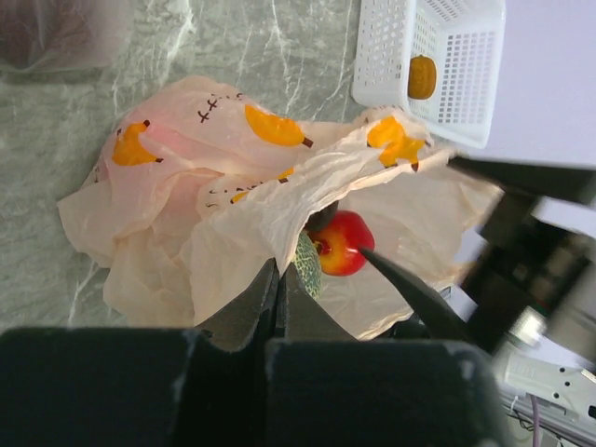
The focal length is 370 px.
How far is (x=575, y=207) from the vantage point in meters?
0.722

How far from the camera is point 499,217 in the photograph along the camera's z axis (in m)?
0.255

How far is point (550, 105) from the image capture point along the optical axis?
715mm

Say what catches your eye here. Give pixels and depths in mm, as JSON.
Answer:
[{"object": "white basket", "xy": [466, 56], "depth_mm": 673}]

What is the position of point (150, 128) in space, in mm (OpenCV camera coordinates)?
(-103, -69, 256)

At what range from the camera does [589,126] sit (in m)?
0.682

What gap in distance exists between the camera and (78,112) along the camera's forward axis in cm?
28.0

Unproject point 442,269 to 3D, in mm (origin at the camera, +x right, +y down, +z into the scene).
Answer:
(135, 41, 337)

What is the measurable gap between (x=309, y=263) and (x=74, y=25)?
0.776ft

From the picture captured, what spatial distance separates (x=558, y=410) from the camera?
0.792 metres

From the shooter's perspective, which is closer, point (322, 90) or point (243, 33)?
point (243, 33)

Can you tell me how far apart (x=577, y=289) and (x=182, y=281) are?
227mm

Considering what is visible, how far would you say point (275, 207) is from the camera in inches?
6.84

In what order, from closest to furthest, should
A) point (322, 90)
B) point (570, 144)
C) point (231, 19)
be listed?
1. point (231, 19)
2. point (322, 90)
3. point (570, 144)

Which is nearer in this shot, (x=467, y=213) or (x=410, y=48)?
(x=467, y=213)

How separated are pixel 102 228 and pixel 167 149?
0.234 feet

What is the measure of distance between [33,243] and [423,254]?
1.080ft

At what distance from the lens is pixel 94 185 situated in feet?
0.859
